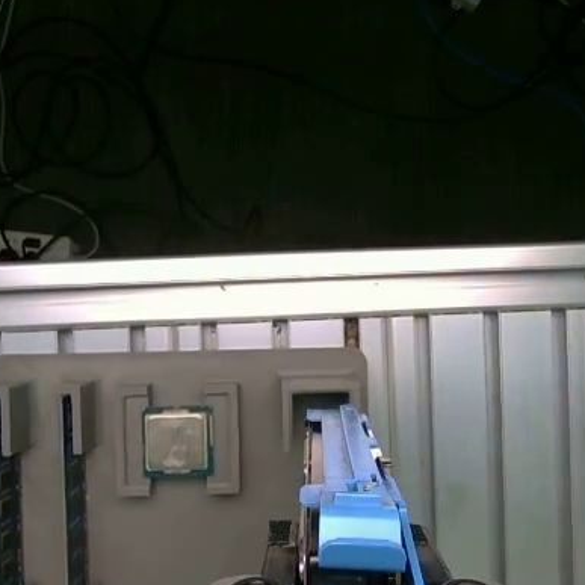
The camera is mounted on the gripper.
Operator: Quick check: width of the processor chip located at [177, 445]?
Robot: 3.6 centimetres
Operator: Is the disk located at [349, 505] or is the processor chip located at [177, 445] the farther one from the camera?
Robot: The processor chip
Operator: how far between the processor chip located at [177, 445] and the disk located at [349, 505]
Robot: 19.7 centimetres
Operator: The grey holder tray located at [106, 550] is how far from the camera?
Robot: 32.3 centimetres
